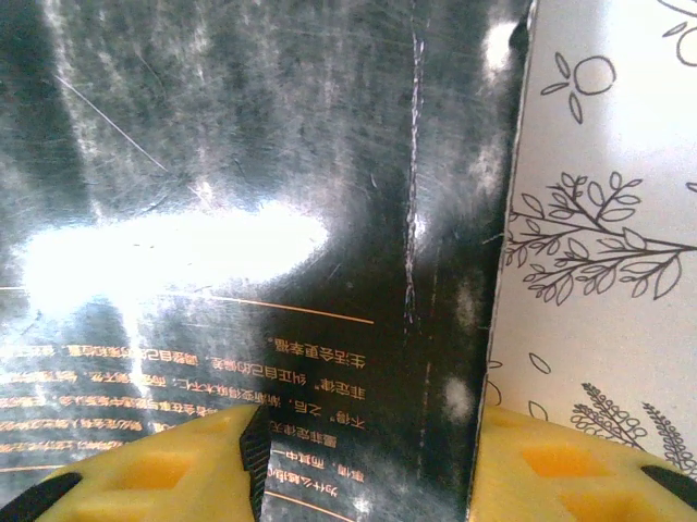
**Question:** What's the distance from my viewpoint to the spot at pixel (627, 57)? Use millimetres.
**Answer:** Depth: 62 mm.

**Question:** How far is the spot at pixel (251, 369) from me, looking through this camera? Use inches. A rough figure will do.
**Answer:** About 4 in from the camera.

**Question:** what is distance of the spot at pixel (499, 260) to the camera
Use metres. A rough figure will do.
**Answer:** That's 0.07 m.

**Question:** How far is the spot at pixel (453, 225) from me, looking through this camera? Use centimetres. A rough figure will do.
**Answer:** About 7 cm from the camera.

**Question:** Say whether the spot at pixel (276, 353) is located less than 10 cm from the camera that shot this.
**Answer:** yes

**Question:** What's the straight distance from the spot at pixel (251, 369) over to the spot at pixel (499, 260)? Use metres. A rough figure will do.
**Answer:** It's about 0.06 m.

